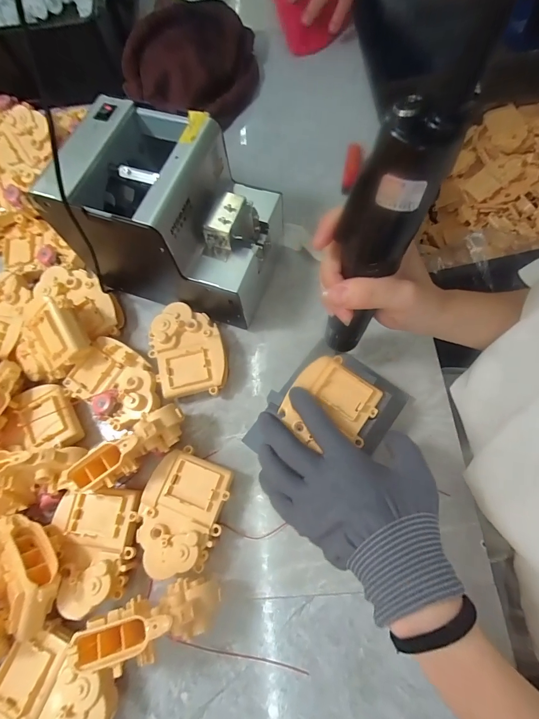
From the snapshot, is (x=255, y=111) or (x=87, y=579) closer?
(x=87, y=579)

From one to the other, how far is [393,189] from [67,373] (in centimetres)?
34.2

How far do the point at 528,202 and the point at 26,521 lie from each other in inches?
34.50

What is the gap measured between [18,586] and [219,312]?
11.04 inches

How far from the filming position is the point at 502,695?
0.205 meters

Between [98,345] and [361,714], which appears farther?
[98,345]

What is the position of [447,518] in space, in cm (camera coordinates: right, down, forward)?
(16.1, 14.4, 30.5)

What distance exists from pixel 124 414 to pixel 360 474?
229 mm

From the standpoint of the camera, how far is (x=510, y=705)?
20.2cm

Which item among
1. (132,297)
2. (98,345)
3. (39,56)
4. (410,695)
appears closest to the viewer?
(410,695)

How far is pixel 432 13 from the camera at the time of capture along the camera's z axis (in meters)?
0.778

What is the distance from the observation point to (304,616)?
11.35 inches

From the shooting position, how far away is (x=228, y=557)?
0.306 m

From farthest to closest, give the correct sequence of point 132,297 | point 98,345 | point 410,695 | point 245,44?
point 245,44
point 132,297
point 98,345
point 410,695

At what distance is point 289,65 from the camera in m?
0.535

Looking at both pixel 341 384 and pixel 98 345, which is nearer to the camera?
pixel 341 384

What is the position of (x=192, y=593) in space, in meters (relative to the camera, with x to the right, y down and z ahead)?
(-0.059, 0.179, 0.258)

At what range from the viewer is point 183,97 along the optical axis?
468mm

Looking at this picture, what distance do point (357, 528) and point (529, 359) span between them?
186 millimetres

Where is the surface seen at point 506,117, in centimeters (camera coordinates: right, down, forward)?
(47.4, -48.3, 67.4)

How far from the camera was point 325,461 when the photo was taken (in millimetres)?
252

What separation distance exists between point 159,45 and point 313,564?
656 mm

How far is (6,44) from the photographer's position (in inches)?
18.01
